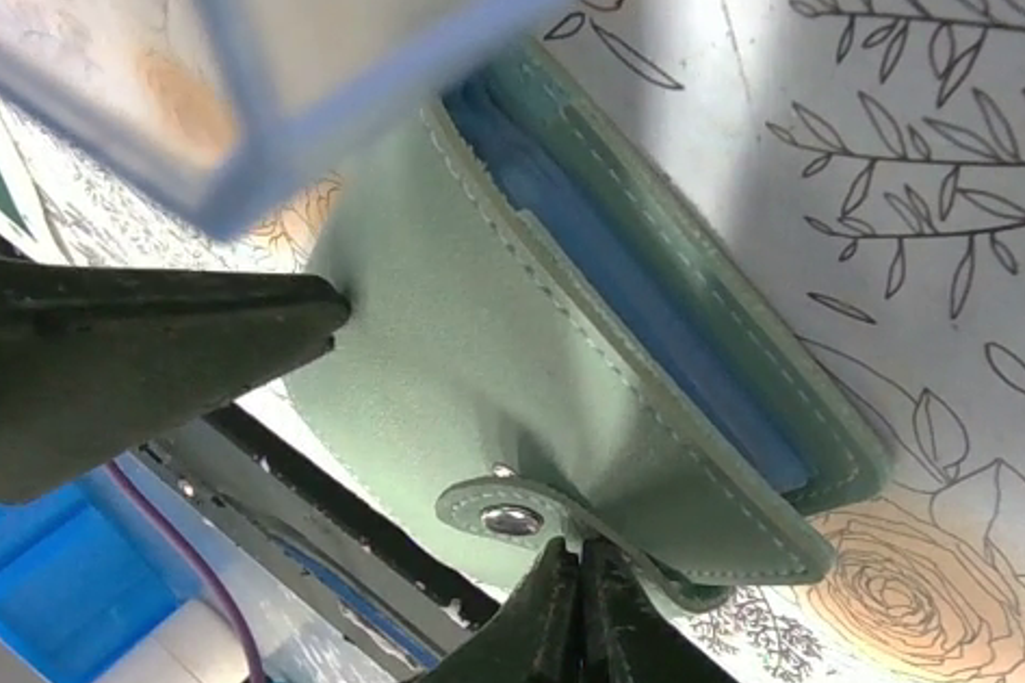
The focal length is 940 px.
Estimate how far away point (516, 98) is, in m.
0.11
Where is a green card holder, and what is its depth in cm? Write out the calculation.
Pixel: (492, 406)
Endpoints: (358, 155), (734, 587)
Span in the image = √((734 − 358)² + (587 − 155)²) = 573 px
Real span ≈ 7.9 cm
Distance = focal length × real span / span in the image = 940 × 7.9 / 573 = 13.0 cm
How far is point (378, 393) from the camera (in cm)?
16.4
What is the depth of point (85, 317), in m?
0.12
